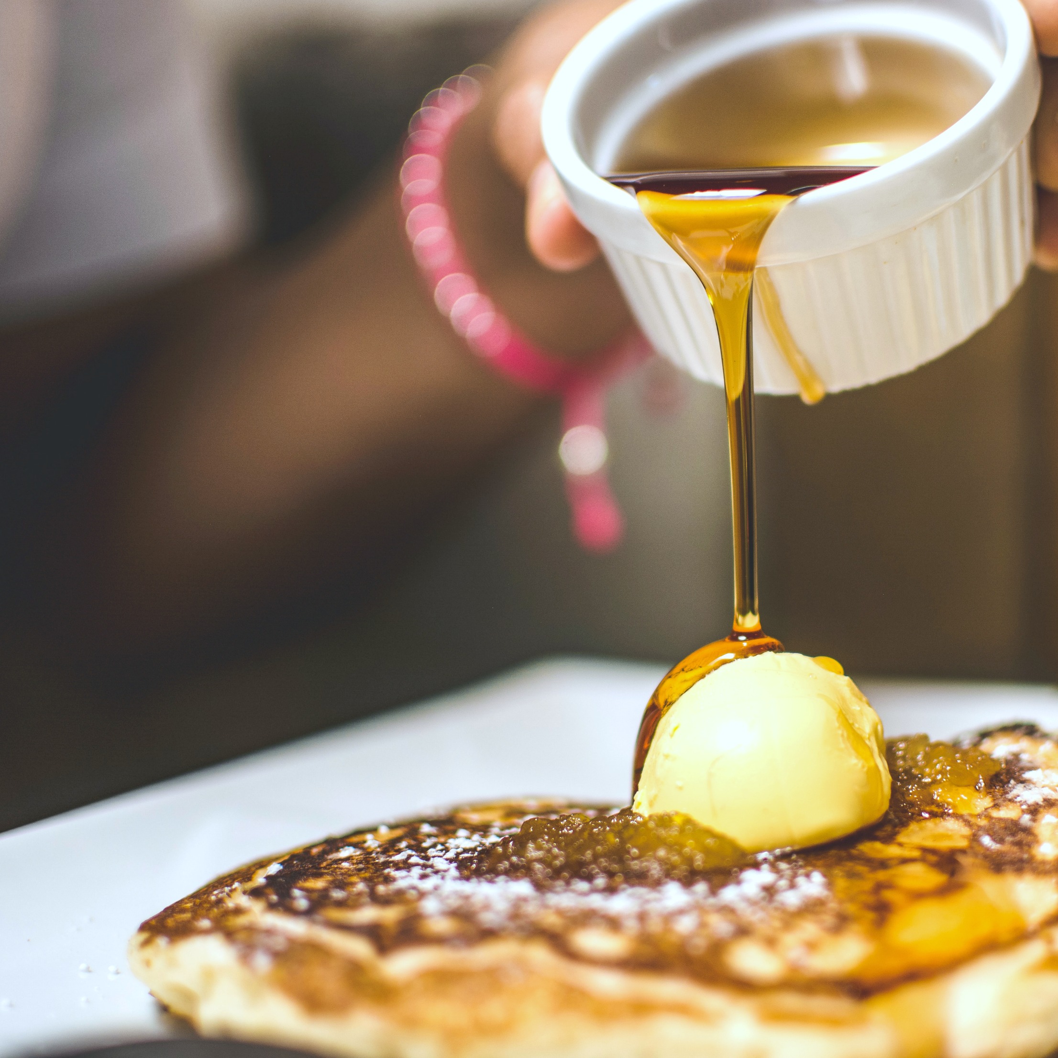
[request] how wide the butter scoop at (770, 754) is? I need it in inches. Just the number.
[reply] 1.3
